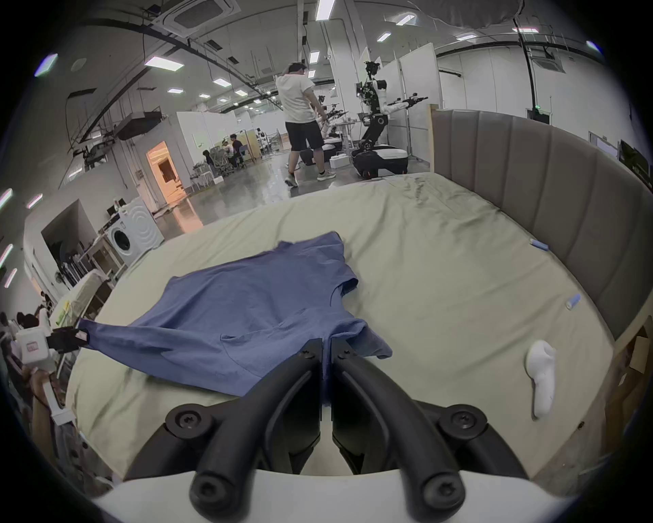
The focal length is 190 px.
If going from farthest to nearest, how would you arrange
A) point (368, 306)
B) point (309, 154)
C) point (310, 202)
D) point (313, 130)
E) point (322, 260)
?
point (309, 154) → point (313, 130) → point (310, 202) → point (322, 260) → point (368, 306)

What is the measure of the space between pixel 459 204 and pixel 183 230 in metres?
3.39

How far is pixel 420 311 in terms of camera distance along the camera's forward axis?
0.32 m

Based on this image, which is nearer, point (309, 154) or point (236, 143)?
point (309, 154)

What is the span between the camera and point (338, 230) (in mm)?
582

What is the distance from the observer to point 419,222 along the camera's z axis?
0.53 metres

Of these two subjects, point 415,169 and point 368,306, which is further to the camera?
point 415,169

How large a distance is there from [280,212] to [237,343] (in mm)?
606

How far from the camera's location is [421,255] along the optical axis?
0.43 m

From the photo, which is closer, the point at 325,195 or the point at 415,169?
the point at 325,195

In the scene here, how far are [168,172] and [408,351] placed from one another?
898.8cm

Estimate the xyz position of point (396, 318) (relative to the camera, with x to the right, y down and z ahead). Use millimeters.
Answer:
(125, 101, 323)

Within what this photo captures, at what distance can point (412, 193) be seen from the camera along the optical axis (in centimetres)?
69.2

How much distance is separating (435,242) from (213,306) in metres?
0.57

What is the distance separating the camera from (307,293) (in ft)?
1.25

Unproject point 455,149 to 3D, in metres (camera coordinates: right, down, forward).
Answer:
(0.565, -0.491, 0.632)

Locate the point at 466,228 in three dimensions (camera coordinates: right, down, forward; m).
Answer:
(0.410, -0.098, 0.464)

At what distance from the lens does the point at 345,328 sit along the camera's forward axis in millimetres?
239

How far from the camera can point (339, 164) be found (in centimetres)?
297.3

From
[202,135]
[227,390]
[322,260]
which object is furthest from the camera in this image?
[202,135]

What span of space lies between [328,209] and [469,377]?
668mm

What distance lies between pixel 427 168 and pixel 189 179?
7.35 metres

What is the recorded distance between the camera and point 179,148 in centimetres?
471.1
